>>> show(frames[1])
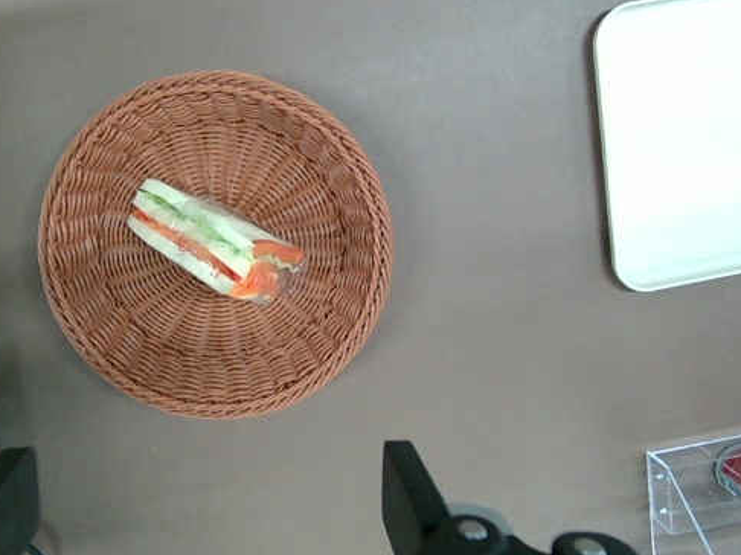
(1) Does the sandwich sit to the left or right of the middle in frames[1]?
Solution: Left
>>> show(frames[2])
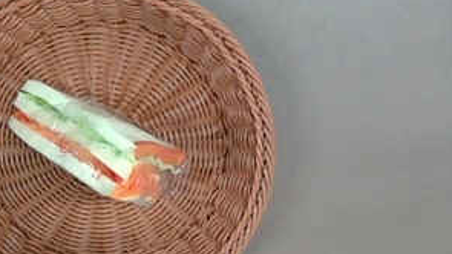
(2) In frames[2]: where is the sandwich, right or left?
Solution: Left
